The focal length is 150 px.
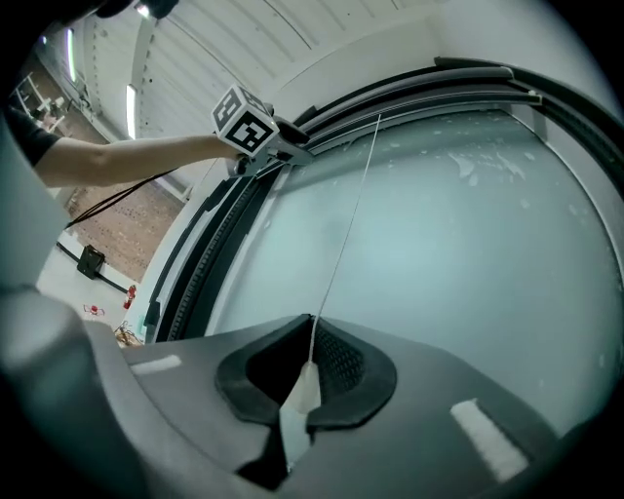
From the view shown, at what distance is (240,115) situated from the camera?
0.14m

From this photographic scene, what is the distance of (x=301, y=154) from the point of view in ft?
0.87

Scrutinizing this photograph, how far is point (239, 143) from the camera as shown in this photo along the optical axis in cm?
17.2

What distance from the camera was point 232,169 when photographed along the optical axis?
249mm

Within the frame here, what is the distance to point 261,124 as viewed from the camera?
160 mm

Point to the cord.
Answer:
(350, 224)
